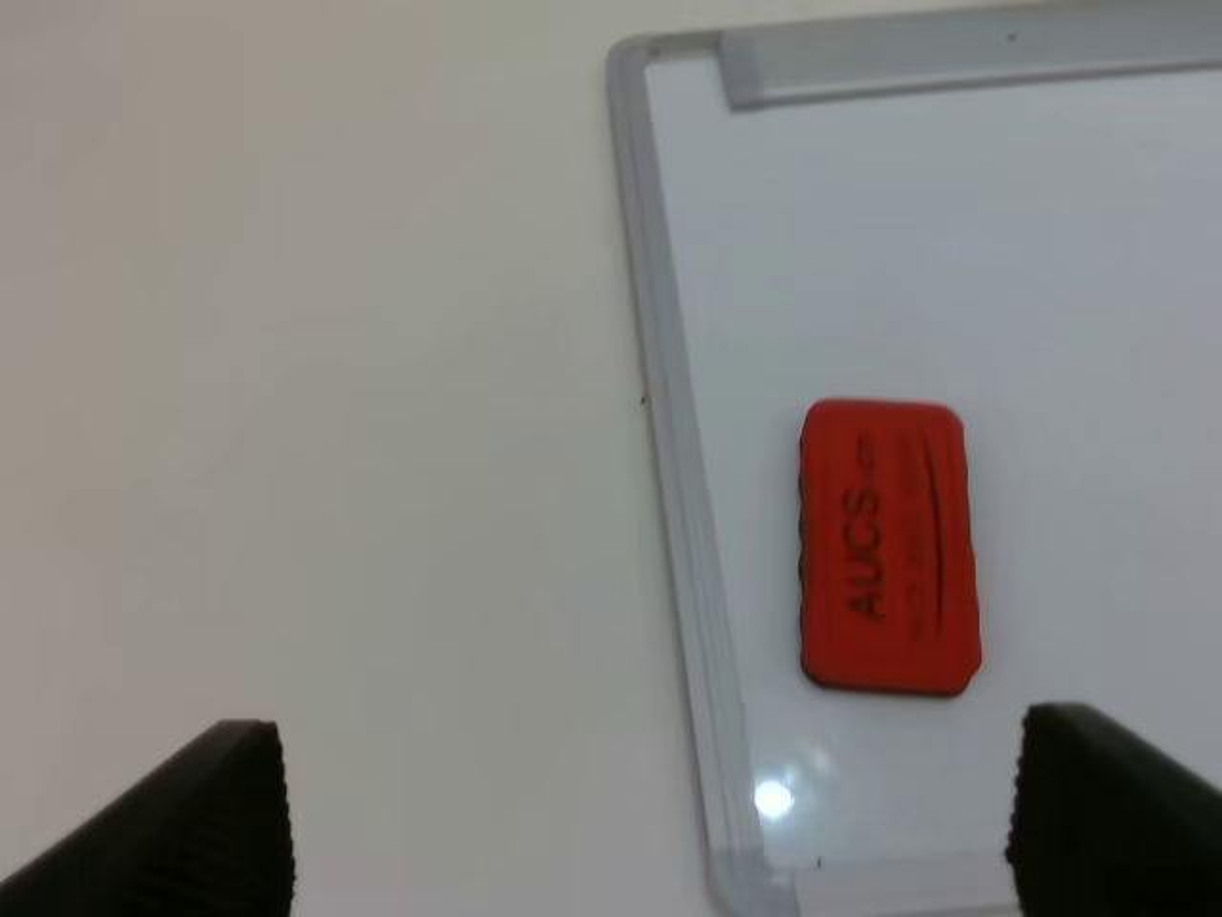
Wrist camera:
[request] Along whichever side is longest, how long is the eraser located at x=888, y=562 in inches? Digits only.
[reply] 3.3
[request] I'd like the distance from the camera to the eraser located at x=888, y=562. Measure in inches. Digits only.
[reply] 12.7
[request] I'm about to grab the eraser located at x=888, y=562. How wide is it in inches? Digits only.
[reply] 1.8
